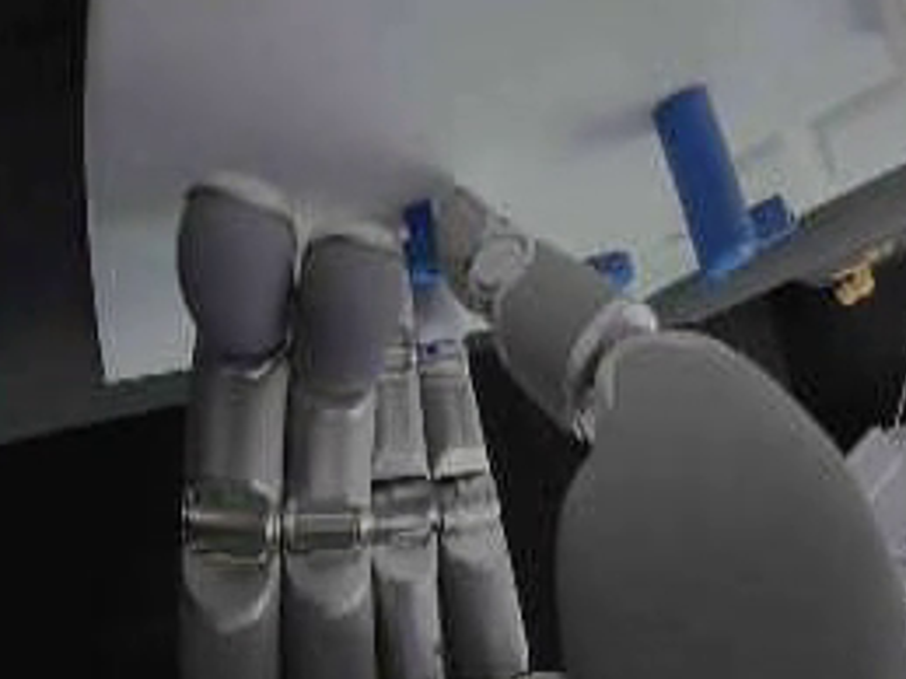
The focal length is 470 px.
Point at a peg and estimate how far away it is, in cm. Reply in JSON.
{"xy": [704, 148], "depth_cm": 10.9}
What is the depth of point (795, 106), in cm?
14.6
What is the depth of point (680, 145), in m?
0.113
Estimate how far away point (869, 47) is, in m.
0.115
